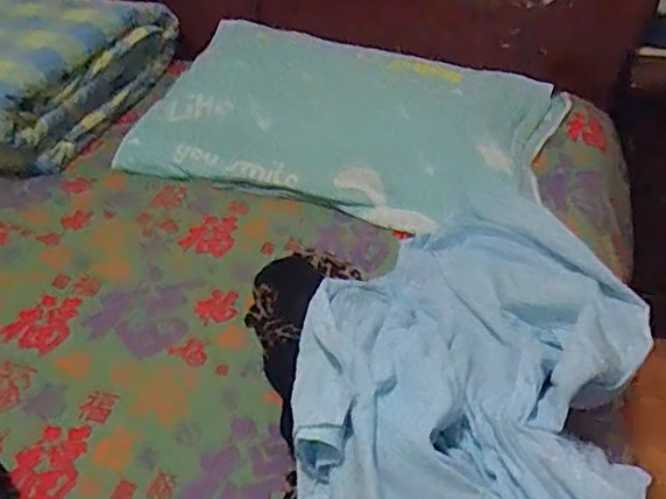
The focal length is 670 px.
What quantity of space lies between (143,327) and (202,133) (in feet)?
1.489

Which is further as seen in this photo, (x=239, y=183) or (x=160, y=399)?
(x=239, y=183)

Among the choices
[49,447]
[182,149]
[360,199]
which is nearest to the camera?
[49,447]

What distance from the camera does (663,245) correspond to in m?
1.404

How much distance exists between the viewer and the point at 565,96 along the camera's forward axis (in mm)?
1317

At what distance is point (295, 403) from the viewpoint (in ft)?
2.196

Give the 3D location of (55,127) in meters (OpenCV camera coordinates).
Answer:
(-0.515, -0.226, 1.246)

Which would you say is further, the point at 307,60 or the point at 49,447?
the point at 307,60

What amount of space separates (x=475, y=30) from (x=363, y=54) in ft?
1.550

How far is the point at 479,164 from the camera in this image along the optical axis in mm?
1092

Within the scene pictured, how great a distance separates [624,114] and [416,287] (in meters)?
0.713

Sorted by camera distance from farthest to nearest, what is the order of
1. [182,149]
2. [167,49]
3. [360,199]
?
[167,49], [182,149], [360,199]

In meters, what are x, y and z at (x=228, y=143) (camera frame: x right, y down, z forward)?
(-0.187, -0.189, 1.207)

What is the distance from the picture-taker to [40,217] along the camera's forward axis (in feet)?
3.881

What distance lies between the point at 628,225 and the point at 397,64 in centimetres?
52.1

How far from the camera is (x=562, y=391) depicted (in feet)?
2.144

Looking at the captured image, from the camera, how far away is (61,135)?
126.5 centimetres

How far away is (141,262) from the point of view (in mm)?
1019

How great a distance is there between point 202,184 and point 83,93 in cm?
33.7

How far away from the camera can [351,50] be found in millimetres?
1313

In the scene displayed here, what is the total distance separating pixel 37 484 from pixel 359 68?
907 millimetres

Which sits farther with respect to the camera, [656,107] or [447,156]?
[656,107]

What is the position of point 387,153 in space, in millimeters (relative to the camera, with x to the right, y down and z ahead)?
(92, -163, 1138)
